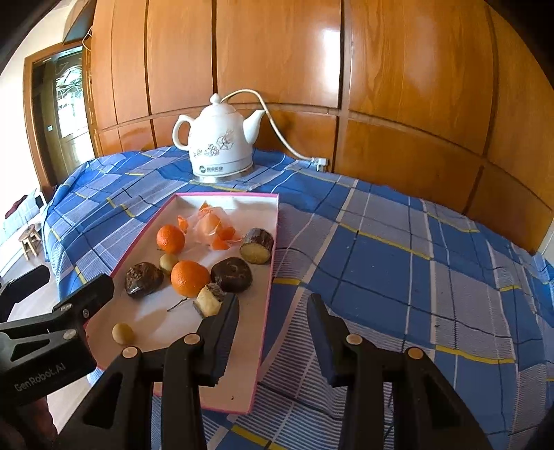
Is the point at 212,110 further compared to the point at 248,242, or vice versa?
the point at 212,110

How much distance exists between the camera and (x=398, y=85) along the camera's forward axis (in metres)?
0.309

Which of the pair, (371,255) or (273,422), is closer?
(273,422)

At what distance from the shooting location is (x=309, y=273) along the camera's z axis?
233 mm

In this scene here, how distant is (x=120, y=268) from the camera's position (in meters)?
0.213

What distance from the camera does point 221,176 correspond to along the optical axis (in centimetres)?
44.1

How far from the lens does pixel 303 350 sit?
172 mm

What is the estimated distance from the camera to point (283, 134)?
520 mm

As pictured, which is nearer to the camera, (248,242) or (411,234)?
(248,242)

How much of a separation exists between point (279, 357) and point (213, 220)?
16.6cm

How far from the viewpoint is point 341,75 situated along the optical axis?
14.19 inches

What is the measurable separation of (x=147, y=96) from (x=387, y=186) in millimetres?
946

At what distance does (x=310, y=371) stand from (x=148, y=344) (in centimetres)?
15.6

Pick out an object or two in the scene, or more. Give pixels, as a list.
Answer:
- pink-rimmed tray [267, 287]

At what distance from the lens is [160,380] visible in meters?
0.061

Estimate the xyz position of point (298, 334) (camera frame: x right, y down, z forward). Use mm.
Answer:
(24, 86, 183)

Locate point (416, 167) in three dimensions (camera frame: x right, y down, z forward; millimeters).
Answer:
(344, -181, 403)

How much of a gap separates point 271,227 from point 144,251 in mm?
186
